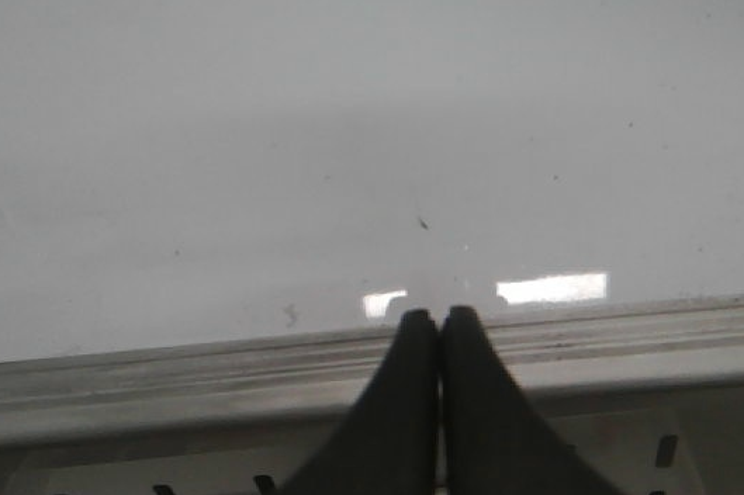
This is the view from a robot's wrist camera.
Question: find the forward offset of the board at (422, 222) from the fingertips along the tool axis
Report lengths in inches.
Answer: That'd be 3 in.

Question: find the forward offset of the rail at (194, 391) from the fingertips along the tool axis
Report lengths in inches.
Answer: That'd be 2 in.

Question: up or down, end-effector frame, gripper line to the rail at (194, 391), how far
Report lengths in inches.
Answer: Estimate: 2 in down.

Question: left or right of the jaws: the rail at (194, 391)
Answer: The answer is left.

Question: Is the gripper's aim off the board at (422, 222) by no more than 0.9 in? (yes/no)
Answer: yes

